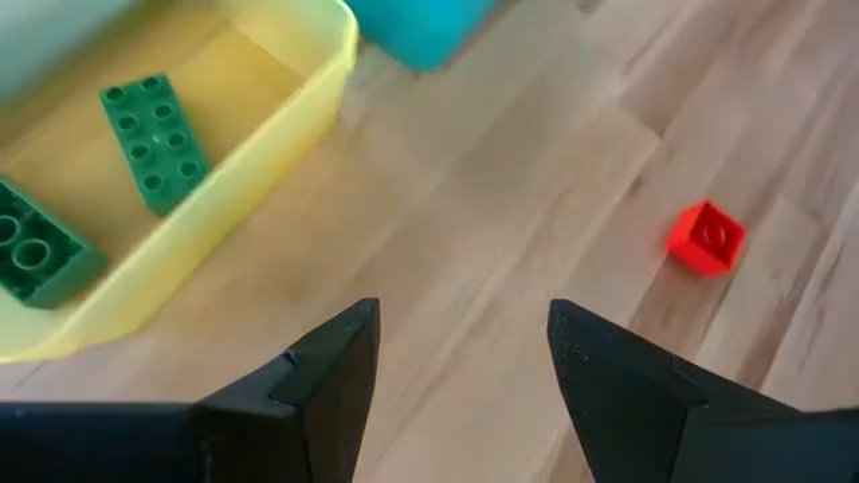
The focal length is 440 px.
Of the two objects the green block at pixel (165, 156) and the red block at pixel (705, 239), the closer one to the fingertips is the green block.
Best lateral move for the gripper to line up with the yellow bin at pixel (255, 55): left.
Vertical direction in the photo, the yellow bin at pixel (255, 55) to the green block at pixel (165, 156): down.
